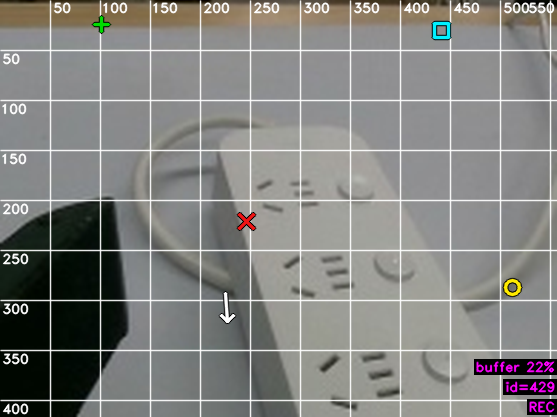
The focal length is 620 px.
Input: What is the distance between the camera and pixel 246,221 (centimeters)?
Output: 23.0
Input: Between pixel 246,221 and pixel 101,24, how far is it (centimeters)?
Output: 31.5
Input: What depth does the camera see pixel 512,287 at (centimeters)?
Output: 27.4
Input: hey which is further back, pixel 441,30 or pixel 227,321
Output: pixel 441,30
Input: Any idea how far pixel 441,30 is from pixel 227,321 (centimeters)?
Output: 37.5
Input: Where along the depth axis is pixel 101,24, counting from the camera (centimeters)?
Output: 48.1
